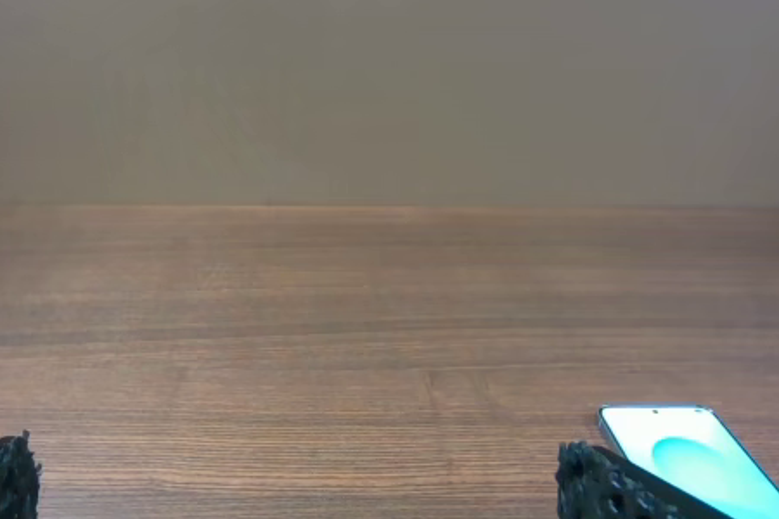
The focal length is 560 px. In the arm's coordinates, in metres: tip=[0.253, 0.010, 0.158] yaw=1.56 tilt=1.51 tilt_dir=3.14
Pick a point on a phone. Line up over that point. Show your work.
Phone: pixel (675, 440)
Going straight down, the gripper lands: below the image
Gap right in the image ≈ 0.210 m
Gap up in the image ≈ 0.164 m
Image right, in the arm's axes = (cos(yaw), sin(yaw)) = (cos(1.56), sin(1.56)) = (0.011, 1.000)
Image up, in the arm's axes = (-sin(yaw), cos(yaw)) = (-1.000, 0.011)
Move = gap right × image right + gap up × image up = 0.210 × (0.011, 1.000) + 0.164 × (-1.000, 0.011) = (-0.162, 0.212) m
New position = tip + move = (0.253, 0.010) + (-0.162, 0.212) = (0.091, 0.222) m
Length of the move = √((-0.162)² + 0.212²) = 0.267 m
Lined up before the move (within 0.02 m)? 0.267 ≥ 0.02, so no
